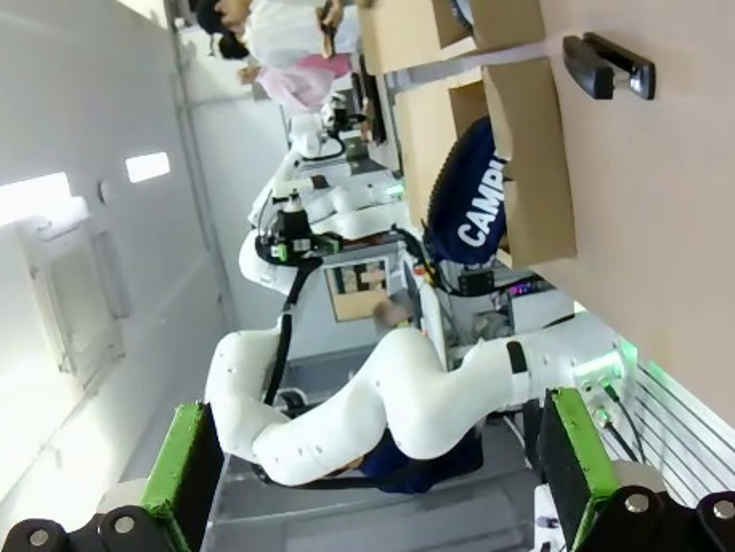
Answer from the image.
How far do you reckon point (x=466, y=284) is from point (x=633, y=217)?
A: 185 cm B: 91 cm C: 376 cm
A
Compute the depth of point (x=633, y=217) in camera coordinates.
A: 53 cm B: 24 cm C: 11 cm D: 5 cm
A
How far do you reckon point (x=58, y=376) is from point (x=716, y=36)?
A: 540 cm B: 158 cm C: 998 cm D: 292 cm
D
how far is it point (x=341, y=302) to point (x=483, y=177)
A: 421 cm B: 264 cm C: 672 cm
B
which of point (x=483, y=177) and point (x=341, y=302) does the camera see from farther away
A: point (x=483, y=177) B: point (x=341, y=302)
B
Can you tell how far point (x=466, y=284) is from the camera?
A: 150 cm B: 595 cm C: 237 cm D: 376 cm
C
